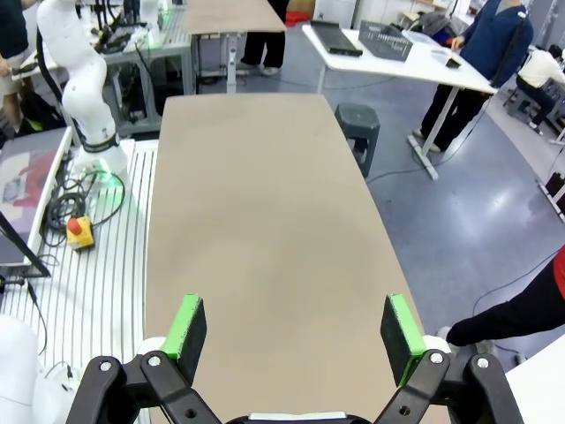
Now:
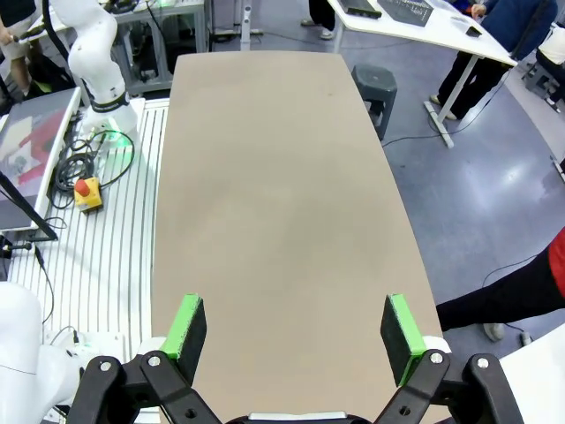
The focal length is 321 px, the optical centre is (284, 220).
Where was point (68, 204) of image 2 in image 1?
[60, 242]
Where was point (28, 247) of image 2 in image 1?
[21, 283]
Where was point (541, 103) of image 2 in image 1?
[524, 128]
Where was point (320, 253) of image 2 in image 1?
[309, 288]
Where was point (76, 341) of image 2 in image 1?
[70, 376]
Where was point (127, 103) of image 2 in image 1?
[117, 144]
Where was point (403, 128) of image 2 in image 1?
[387, 164]
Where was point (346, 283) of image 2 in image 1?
[335, 316]
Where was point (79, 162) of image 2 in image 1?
[71, 201]
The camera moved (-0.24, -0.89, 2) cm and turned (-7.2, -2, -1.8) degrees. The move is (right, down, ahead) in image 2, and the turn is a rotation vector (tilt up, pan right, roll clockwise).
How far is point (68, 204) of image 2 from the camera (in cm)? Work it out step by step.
Same point in image 1: (60, 242)
Lens distortion: too large to triangulate
Depth by eye ~ 82.4 cm
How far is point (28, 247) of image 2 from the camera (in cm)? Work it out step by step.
Same point in image 1: (21, 283)
Lens distortion: too large to triangulate
Depth by eye ~ 70.9 cm
